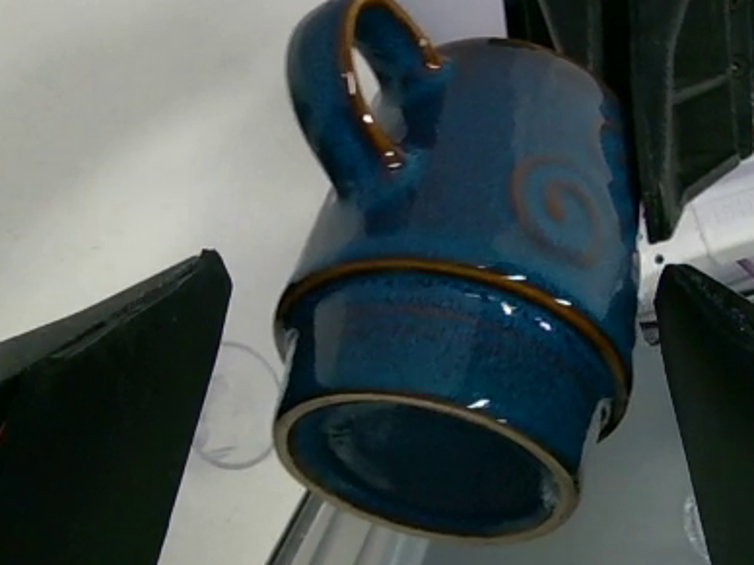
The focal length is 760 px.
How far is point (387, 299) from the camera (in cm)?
11.2
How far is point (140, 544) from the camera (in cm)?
11.2
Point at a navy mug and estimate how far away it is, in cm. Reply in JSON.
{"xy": [457, 321], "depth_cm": 10.9}
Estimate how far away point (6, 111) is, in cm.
42.8
